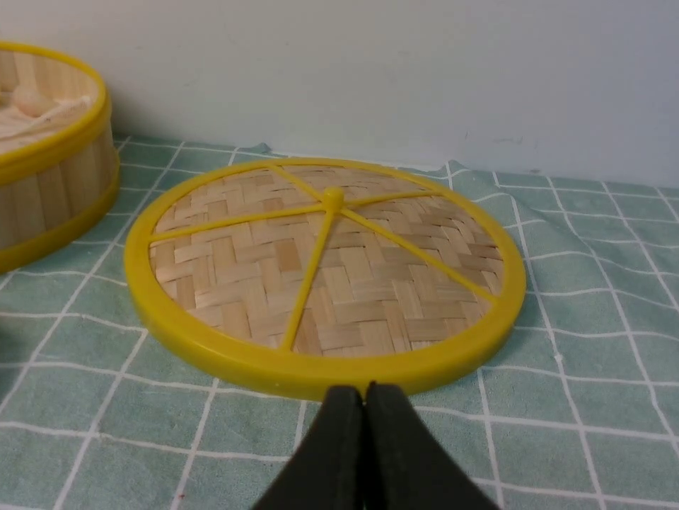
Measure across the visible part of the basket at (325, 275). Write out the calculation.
Actual size: about 24.1 cm
Edges: (126, 279), (524, 279)
Size in pixels = 524 - 126 = 398 px
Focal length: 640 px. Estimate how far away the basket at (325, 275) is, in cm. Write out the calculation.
Distance = focal length * actual size / size in pixels = 640 * 24.1 / 398 = 38.8 cm
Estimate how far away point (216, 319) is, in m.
0.35
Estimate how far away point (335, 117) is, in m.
0.56
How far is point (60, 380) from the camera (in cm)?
32.7
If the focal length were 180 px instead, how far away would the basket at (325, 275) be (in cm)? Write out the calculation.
Distance = focal length * actual size / size in pixels = 180 * 24.1 / 398 = 10.9 cm
